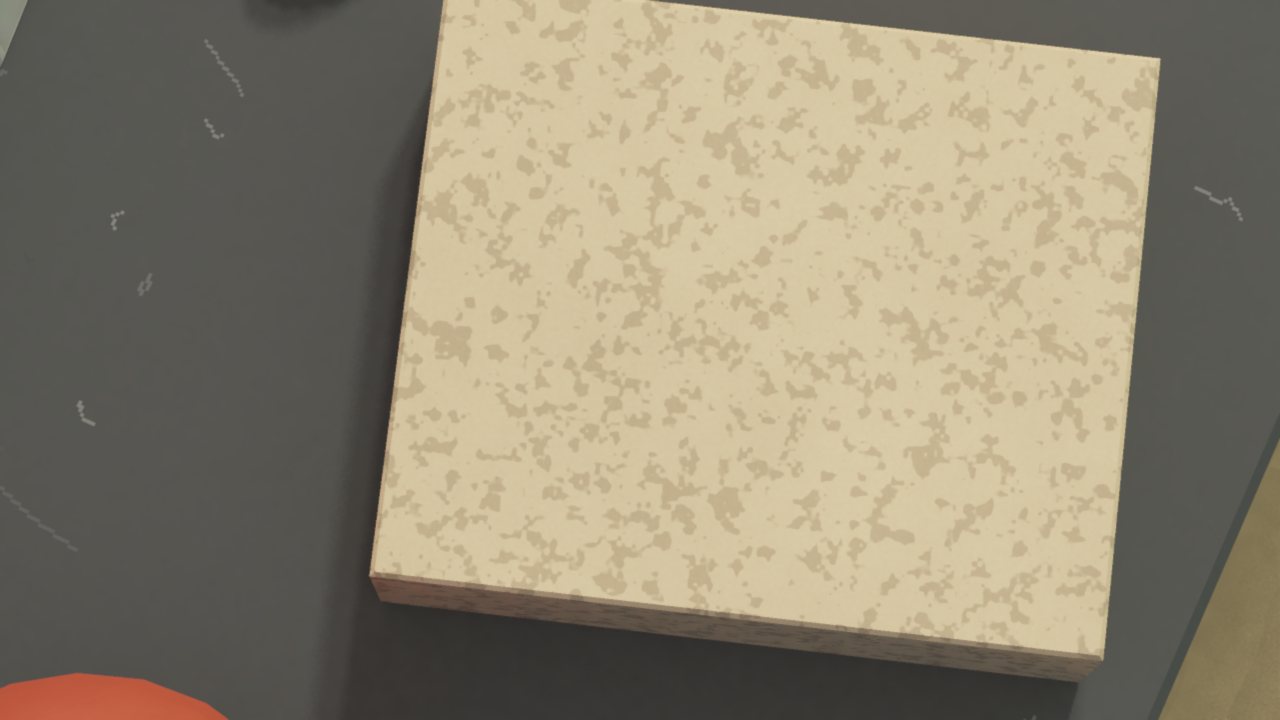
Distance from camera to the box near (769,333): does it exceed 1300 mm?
nope
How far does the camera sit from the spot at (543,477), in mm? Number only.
679
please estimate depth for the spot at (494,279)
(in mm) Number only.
685
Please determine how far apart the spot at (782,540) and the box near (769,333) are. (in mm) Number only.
35
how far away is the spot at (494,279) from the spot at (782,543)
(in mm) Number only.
66
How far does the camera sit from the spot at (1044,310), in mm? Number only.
685
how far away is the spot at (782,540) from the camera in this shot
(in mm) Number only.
678
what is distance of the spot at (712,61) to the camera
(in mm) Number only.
692
